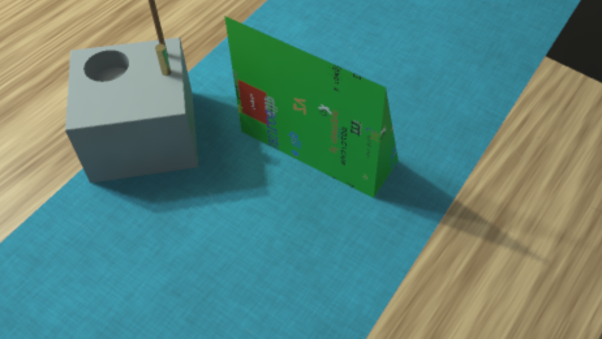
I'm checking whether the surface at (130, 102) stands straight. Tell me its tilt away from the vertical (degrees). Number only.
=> 90
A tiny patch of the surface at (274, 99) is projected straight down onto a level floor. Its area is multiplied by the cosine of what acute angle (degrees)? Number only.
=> 90
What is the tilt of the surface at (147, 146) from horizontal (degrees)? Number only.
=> 90
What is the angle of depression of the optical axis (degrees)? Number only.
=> 55
